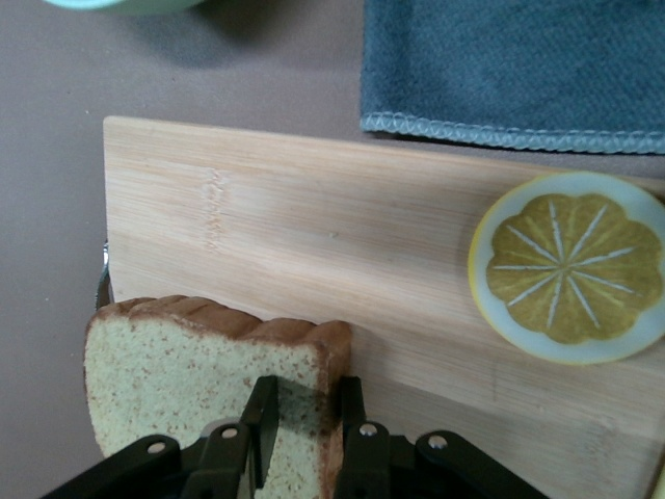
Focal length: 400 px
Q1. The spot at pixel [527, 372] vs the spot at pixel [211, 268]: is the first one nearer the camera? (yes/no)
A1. Yes

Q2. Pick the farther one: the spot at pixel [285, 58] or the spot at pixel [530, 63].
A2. spot at pixel [285, 58]

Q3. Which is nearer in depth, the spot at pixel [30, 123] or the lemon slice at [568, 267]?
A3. lemon slice at [568, 267]

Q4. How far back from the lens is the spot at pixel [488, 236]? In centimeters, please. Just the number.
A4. 12.7

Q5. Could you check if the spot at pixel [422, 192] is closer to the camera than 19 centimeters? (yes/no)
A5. Yes

